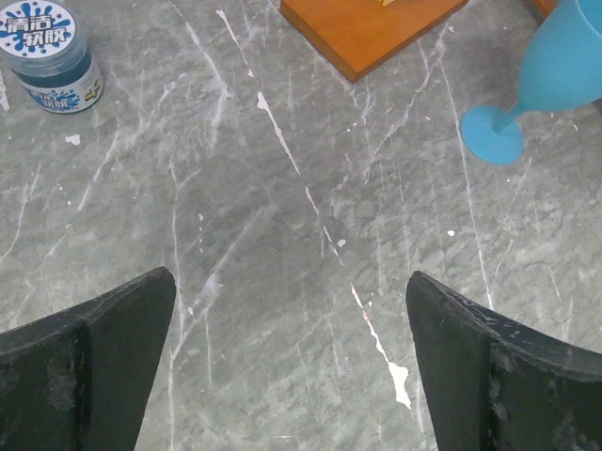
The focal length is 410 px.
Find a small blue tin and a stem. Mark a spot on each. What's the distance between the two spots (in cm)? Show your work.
Small blue tin: pixel (36, 28), depth ~ 31.4 cm
Stem: pixel (507, 117), depth ~ 41.7 cm
Offset in the image plane ~ 42.2 cm
Depth offset = 41.7 - 31.4 = 10.3 cm
Total distance = sqrt(offset in the image plane**2 + depth offset**2) = sqrt(42.2**2 + 10.3**2) = 43.4 cm
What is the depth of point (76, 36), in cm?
32.1
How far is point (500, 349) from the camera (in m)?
0.08
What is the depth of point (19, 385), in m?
0.07
